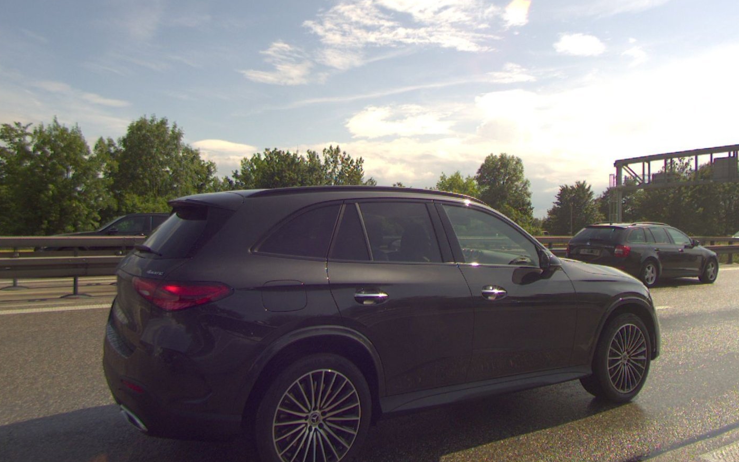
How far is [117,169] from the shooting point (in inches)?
1424

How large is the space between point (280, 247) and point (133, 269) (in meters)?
1.22

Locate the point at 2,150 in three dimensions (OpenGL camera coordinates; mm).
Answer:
(-26412, 5573, -35834)

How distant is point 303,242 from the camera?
307 cm

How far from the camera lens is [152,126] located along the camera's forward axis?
3573cm

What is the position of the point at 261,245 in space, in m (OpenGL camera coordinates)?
(-0.62, -0.08, -2.96)

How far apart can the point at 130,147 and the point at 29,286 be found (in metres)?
28.7

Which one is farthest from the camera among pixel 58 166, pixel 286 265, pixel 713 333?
pixel 58 166

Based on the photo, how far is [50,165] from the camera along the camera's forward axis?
2946 centimetres

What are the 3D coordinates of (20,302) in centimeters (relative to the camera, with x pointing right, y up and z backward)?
(-555, -110, -802)

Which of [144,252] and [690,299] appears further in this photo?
[690,299]

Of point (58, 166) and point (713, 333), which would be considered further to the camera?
point (58, 166)

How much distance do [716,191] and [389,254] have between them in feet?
260

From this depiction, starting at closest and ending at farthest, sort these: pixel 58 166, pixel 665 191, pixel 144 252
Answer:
1. pixel 144 252
2. pixel 58 166
3. pixel 665 191

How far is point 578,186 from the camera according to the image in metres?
69.3

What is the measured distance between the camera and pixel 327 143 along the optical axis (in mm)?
41681

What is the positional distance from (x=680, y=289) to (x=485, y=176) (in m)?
41.1

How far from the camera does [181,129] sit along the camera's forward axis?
125 feet

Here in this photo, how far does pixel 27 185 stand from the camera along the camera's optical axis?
1176 inches

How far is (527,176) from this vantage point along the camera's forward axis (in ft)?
174

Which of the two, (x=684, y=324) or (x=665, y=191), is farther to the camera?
(x=665, y=191)

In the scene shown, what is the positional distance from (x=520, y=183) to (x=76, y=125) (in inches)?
1527

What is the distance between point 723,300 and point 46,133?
1310 inches
